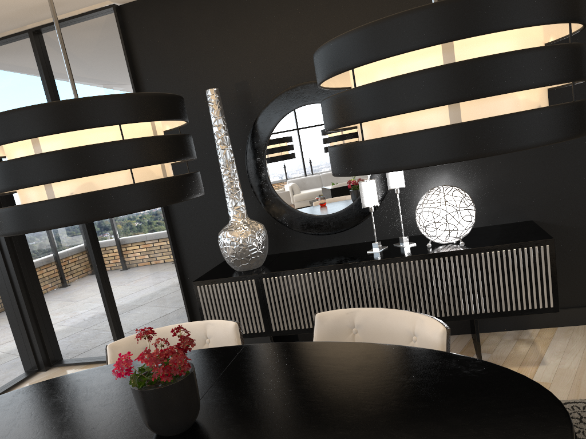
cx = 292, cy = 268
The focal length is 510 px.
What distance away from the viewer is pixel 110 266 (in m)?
4.23

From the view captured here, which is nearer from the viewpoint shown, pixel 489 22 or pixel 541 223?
pixel 489 22

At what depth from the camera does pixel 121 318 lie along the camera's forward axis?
4337mm

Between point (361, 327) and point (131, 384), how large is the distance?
3.35 feet

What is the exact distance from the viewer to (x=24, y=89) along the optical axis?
3.99m

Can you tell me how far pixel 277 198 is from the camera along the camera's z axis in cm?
371

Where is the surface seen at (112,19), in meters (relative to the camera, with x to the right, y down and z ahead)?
(-1.32, -1.82, 3.68)

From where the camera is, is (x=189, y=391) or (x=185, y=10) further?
(x=185, y=10)

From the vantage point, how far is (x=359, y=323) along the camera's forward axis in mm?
2103

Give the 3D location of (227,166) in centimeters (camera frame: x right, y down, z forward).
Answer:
(-43, -67, 333)

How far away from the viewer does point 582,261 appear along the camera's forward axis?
11.0 feet

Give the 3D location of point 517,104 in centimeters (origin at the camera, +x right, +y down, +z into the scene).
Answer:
(41, -30, 92)

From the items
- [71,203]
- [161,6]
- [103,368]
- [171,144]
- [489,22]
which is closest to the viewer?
[489,22]

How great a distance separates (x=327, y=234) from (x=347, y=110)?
2732 mm

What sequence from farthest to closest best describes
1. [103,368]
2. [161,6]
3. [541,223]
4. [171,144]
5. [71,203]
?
1. [161,6]
2. [541,223]
3. [103,368]
4. [171,144]
5. [71,203]

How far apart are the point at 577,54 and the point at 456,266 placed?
2.17 m

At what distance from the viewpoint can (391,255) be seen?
3.12 metres

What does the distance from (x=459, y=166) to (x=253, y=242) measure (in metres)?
1.47

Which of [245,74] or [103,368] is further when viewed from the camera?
[245,74]

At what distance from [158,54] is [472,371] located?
325cm

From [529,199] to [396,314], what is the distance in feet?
6.13

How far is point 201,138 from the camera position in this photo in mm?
3764

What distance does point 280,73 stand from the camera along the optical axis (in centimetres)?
351
